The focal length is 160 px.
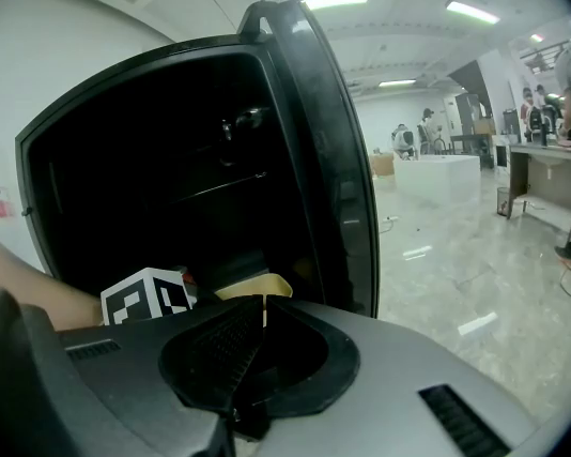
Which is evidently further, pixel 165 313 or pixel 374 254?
pixel 374 254

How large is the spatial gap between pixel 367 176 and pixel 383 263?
1.35 m

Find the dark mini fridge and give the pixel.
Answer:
(143,186)

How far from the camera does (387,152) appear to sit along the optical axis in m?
4.25

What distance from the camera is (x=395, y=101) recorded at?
3.62m

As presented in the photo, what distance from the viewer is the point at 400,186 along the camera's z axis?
106.99 inches

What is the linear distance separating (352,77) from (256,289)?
4.70m

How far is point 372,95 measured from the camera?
3733 mm

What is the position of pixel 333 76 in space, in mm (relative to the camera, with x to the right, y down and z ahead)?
(46, -132, 107)

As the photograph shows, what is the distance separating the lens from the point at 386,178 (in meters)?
4.00

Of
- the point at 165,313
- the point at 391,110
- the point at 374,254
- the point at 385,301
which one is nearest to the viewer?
the point at 165,313

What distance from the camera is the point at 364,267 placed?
172mm

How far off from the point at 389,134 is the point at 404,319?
5.25 metres

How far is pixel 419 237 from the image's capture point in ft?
4.48

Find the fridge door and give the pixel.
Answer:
(341, 155)

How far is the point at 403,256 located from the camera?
1.22m

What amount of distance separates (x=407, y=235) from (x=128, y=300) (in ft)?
6.27

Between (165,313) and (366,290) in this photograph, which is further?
(366,290)

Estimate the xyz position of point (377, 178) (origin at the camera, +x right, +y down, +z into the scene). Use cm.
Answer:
(270.1, -140.3, 429.1)
